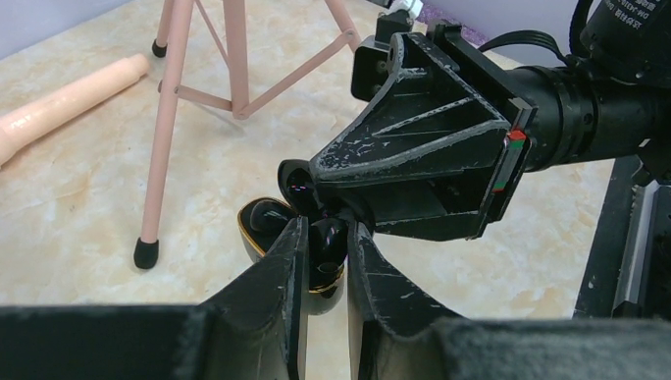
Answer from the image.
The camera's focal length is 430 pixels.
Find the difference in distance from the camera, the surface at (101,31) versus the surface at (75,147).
The surface at (101,31) is 135 millimetres farther back.

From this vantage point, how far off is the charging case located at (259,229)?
The charging case located at (259,229) sits about 171 millimetres away.

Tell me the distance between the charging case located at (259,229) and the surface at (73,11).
I'd say 587 millimetres.

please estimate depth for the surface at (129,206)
The camera is 406 millimetres from the surface at (129,206).

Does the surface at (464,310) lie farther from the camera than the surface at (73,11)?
No

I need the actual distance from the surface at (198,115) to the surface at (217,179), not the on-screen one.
Around 103 millimetres, point to point.

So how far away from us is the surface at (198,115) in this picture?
495 millimetres or so.

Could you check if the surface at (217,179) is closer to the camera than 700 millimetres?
Yes

